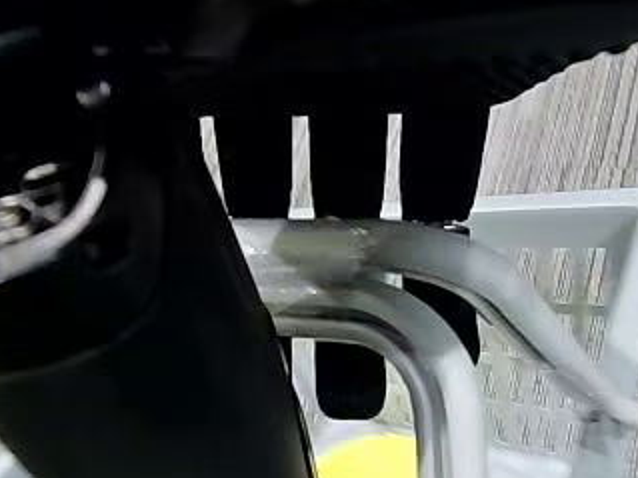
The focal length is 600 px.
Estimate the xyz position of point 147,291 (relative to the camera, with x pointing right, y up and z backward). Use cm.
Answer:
(-1.8, -0.5, -6.1)

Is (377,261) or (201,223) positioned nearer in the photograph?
(201,223)

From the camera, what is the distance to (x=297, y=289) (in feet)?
0.348

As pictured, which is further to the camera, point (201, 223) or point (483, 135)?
point (483, 135)

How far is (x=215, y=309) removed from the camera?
2.69 inches

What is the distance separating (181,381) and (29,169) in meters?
0.028

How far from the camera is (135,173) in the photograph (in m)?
0.061

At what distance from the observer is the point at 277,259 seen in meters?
0.106

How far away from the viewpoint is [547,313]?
0.446 feet

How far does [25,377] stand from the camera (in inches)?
2.33

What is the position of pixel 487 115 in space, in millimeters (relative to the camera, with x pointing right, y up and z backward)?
(29, 21, -108)

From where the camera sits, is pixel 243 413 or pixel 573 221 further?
pixel 573 221

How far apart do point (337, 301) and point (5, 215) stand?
0.059 m

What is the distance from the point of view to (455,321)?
12.1cm

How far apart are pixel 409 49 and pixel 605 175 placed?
2.446 ft

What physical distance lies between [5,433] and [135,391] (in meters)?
0.017

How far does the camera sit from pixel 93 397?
63mm

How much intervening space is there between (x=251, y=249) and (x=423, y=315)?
0.032 metres

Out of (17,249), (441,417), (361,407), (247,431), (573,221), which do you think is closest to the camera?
(17,249)

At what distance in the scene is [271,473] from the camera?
83 mm

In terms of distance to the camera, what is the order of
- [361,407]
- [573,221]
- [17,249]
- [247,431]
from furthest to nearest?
[573,221]
[361,407]
[247,431]
[17,249]

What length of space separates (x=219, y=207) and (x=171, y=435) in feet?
0.092

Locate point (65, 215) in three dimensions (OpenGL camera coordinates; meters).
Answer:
(-0.024, 0.002, -0.057)
